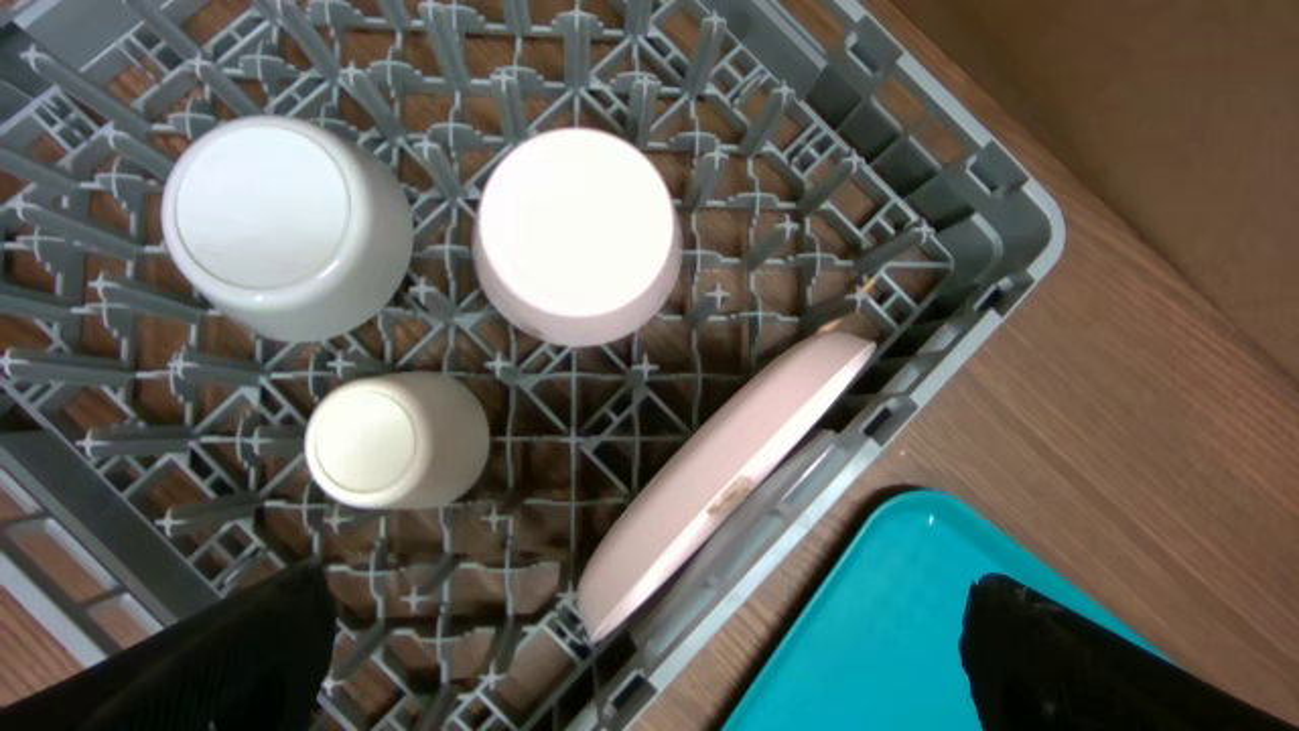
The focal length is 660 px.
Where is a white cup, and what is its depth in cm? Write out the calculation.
Position in the image: (287, 210)
Endpoints: (233, 319), (336, 139)
Apparent size = sqrt((336 - 233)**2 + (319 - 139)**2) = 207 px
True size ~ 10.2 cm
Depth = focal length * true size / apparent size = 660 * 10.2 / 207 = 32.5 cm
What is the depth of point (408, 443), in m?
0.289
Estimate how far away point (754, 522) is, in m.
0.341
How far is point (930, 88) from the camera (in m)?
0.352
